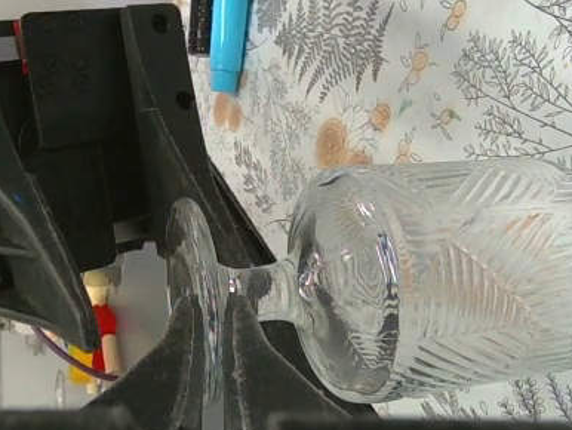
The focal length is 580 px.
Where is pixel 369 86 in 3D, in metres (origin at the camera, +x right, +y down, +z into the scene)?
(0.055, -0.085, 0.397)

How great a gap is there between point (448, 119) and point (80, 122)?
0.205 metres

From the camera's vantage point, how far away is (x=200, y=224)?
18.1 cm

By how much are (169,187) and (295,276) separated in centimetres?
6.7

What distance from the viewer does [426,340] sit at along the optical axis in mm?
141

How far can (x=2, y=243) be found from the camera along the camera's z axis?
181 millimetres

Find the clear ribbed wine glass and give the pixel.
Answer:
[445,278]

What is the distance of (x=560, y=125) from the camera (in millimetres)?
275

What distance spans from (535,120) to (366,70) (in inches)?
5.47

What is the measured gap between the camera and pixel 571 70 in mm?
272

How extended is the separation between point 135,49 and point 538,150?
0.189 metres

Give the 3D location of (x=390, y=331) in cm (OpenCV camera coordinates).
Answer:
(2.4, 2.7, 13.9)

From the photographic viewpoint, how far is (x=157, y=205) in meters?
0.220

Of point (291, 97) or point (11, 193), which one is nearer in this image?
point (11, 193)

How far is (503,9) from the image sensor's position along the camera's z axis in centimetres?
30.5

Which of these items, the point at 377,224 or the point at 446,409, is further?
the point at 446,409

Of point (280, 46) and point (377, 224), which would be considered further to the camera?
point (280, 46)

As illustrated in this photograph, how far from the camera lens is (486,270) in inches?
5.76
